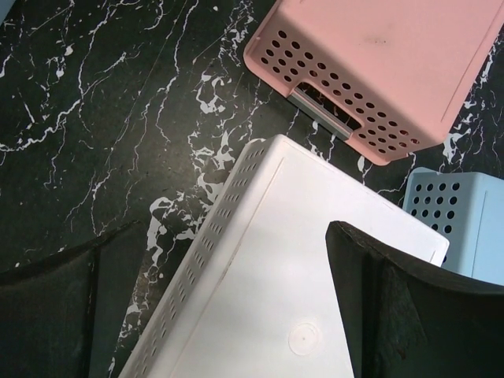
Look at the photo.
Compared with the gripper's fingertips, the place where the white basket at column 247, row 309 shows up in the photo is lower.
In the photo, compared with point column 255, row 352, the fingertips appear higher.
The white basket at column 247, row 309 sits 23 cm from the camera.
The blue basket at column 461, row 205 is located 26 cm from the end effector's fingertips.
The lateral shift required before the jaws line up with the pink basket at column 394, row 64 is 14 cm right.
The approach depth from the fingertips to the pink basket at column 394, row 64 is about 17 cm.
